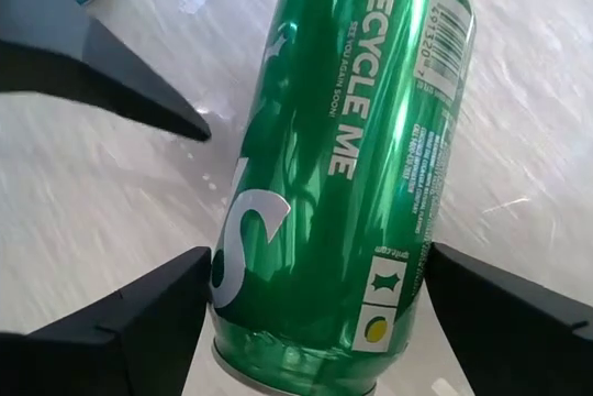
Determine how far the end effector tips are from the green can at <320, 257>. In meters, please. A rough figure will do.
0.03 meters from the fingertips.
